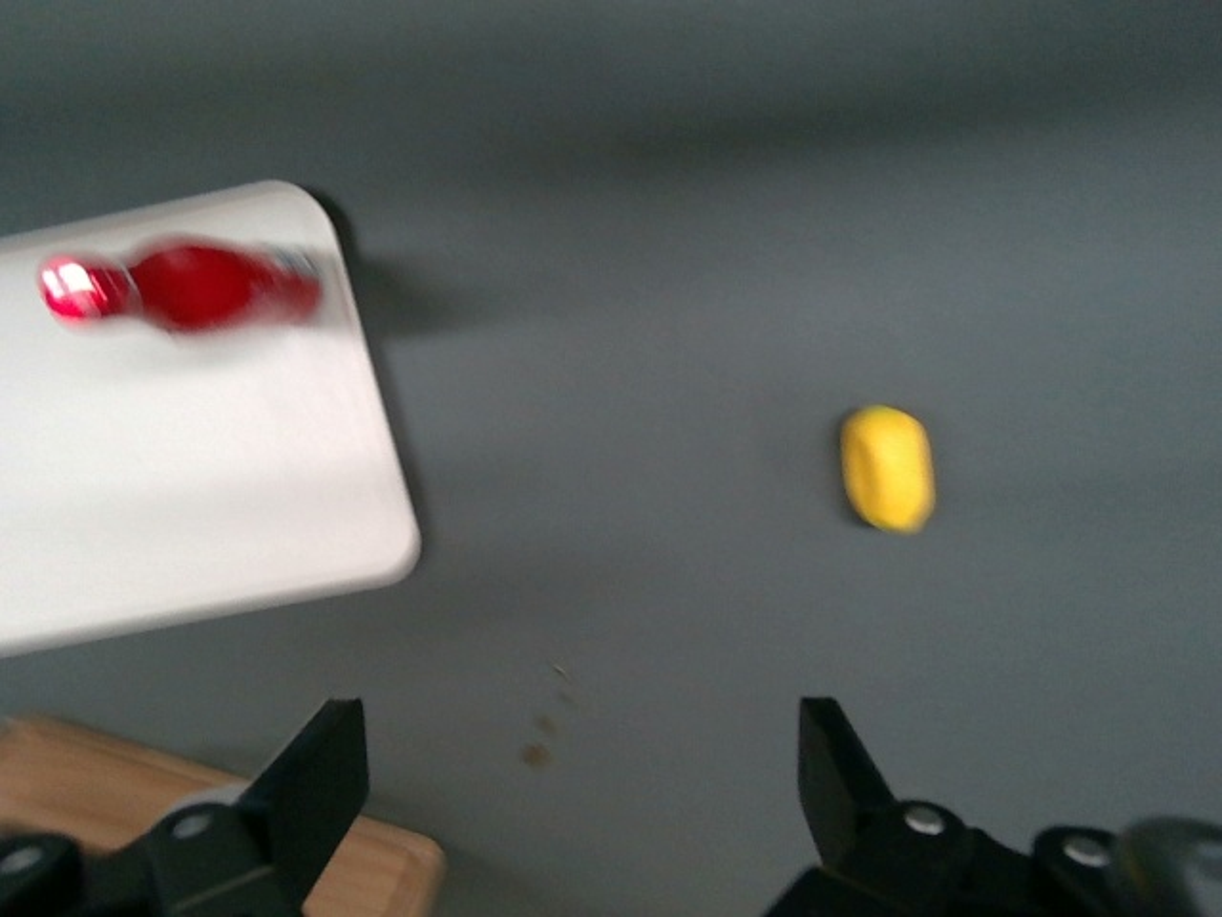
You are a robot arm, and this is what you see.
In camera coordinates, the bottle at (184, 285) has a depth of 33.8 cm.
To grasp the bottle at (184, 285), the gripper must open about 4.2 cm.
